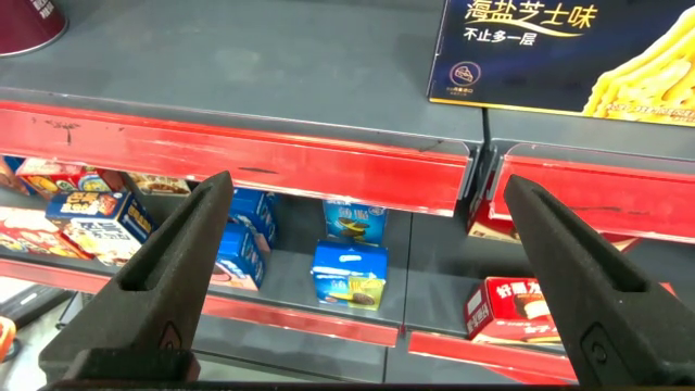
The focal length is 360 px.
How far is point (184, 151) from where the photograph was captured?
0.23 meters

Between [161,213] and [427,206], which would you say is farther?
[161,213]

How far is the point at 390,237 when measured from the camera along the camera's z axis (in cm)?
62.7

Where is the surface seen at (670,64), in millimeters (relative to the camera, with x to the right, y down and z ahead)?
(164, -65, 177)

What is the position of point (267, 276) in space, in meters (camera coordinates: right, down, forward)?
(-0.131, 0.138, 0.598)

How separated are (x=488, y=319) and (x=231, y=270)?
1.196 feet

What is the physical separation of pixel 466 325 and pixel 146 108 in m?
0.51

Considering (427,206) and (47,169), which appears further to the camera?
(47,169)

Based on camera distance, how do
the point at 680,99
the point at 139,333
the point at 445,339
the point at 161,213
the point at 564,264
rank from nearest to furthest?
the point at 139,333 < the point at 564,264 < the point at 680,99 < the point at 445,339 < the point at 161,213

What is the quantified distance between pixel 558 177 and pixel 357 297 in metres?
0.38

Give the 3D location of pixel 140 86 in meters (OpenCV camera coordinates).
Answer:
(-0.139, -0.074, 0.240)

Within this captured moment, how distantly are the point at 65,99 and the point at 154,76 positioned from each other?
58 mm

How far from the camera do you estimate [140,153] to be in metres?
0.24

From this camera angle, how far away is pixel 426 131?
0.21 m

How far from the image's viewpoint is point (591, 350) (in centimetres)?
8.1

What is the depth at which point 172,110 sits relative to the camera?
0.23 meters

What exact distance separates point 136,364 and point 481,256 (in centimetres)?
60.7

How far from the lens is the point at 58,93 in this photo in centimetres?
23.6

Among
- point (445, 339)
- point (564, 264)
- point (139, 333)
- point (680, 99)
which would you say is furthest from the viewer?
point (445, 339)

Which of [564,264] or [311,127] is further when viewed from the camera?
[311,127]

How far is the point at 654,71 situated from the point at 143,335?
0.807ft

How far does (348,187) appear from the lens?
0.742 ft

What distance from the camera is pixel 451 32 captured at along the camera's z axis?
18.4cm
